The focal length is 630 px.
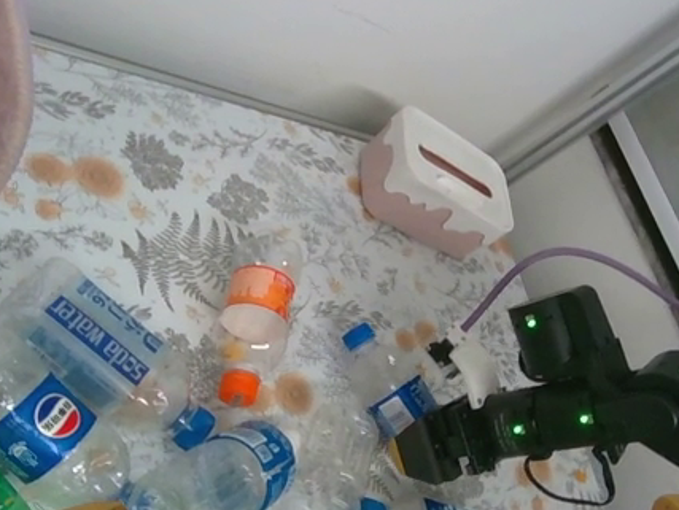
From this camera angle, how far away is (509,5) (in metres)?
0.76

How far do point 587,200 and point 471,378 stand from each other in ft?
1.88

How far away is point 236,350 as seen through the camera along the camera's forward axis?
1.796ft

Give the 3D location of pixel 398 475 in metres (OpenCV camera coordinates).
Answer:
(0.058, 0.216, 0.596)

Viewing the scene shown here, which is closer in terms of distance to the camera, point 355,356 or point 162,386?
point 162,386

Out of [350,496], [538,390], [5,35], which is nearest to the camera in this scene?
[5,35]

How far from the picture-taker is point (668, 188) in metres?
0.88

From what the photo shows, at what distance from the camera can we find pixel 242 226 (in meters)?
0.63

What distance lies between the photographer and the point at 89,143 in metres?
0.56

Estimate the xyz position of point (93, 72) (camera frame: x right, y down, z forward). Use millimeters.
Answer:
(-225, -167, 598)

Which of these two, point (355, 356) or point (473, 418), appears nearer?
point (473, 418)

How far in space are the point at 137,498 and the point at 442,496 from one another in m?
0.33

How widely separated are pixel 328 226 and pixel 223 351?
22.1cm

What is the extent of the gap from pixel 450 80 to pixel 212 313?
496mm

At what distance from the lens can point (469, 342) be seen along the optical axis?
554 millimetres

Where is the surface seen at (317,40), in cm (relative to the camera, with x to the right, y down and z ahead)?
(-2.4, -24.3, 73.0)

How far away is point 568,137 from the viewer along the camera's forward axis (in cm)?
94.6

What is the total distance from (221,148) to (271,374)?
0.799 ft

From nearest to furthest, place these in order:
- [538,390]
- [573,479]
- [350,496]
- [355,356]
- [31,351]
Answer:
1. [31,351]
2. [538,390]
3. [350,496]
4. [355,356]
5. [573,479]

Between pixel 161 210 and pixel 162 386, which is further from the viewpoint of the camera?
pixel 161 210

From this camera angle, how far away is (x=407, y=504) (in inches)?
20.91

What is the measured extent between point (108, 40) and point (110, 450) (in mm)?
432

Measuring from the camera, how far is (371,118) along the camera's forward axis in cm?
89.1
